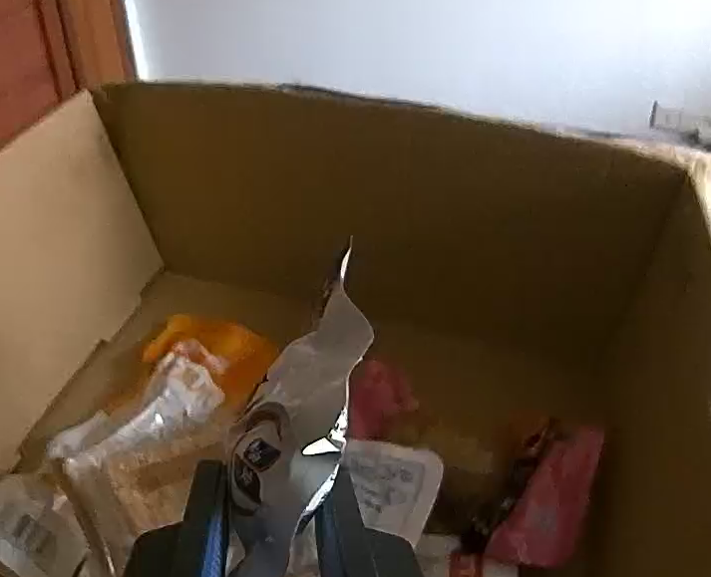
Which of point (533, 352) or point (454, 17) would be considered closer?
point (533, 352)

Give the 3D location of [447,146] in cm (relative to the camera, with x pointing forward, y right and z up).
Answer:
(26.5, 4.1, 6.2)

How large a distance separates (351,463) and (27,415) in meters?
0.165

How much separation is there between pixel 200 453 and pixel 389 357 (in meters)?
0.117

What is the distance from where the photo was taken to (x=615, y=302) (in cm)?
28.2

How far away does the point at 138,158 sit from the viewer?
32.1cm

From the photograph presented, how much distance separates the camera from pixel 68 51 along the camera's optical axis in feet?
3.310

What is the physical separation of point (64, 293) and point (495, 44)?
5.741 feet

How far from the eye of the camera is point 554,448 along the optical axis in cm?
24.0

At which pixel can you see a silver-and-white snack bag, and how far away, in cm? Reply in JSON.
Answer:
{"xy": [301, 419], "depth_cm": 10.0}

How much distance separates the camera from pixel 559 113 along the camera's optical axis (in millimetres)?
1830

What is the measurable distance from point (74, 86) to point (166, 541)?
3.832 feet

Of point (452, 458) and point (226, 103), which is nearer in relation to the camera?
point (452, 458)

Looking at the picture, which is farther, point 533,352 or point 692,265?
point 533,352

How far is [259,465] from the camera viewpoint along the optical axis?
99 mm

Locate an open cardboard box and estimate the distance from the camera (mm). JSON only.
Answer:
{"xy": [635, 359], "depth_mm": 249}

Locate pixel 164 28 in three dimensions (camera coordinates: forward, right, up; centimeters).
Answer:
(201.4, -66.7, 95.8)

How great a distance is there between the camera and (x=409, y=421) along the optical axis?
10.13 inches

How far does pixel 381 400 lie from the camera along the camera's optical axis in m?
0.261
